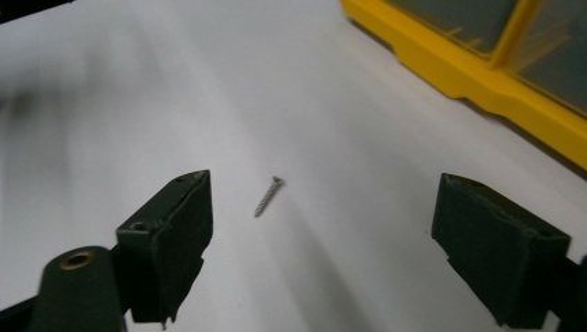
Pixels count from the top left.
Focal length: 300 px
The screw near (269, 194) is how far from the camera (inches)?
6.6
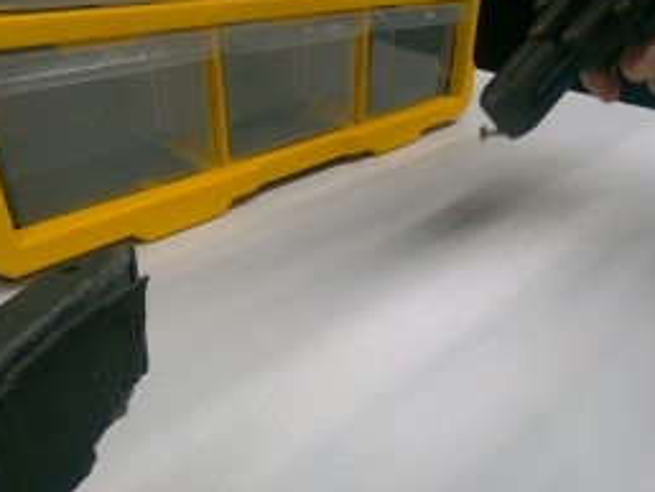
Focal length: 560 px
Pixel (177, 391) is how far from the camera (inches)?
8.5
